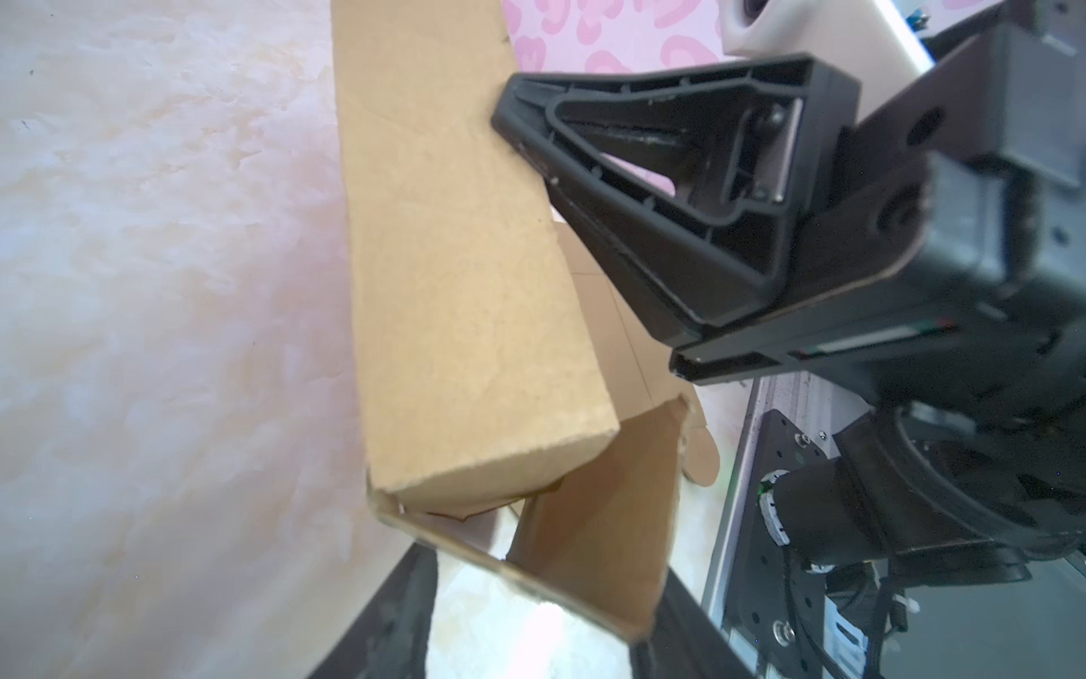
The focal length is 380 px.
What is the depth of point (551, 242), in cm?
9.4
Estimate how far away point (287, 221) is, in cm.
26.4
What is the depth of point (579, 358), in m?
0.084
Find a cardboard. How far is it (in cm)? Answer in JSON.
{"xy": [488, 411], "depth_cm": 7.7}
